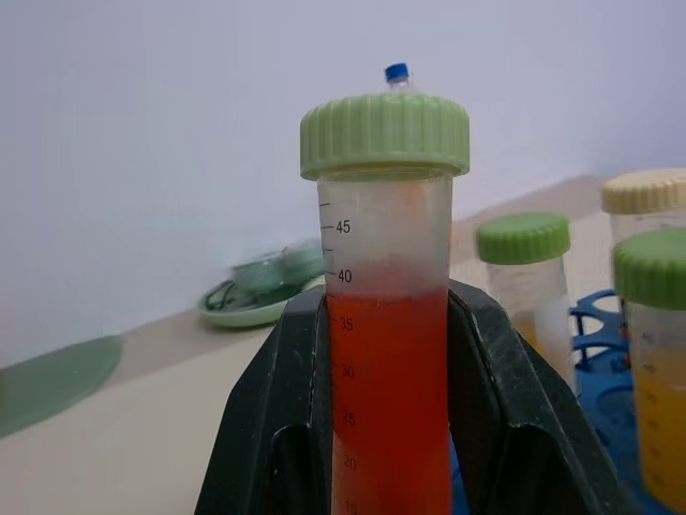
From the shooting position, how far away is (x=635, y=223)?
183mm

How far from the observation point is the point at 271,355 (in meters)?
0.07

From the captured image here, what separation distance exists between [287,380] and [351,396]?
2.3 centimetres

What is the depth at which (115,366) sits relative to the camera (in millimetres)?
472

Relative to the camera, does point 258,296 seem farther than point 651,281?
Yes

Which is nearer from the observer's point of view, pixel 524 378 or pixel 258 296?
pixel 524 378

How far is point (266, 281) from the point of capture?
0.51 m

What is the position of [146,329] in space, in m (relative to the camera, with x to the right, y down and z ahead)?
(-0.268, 0.096, 0.570)

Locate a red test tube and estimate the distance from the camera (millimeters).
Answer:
(384,354), 78 millimeters

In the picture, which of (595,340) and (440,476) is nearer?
(440,476)

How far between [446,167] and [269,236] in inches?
22.71

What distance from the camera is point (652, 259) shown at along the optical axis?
10.8 centimetres

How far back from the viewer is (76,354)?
0.54 meters

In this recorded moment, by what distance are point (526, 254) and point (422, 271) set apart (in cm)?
9.9

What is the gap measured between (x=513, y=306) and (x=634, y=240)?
0.188 feet

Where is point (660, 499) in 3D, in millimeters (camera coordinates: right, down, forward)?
(95, 73, 127)

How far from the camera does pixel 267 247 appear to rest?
0.64 meters

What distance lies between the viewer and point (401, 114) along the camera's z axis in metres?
0.07
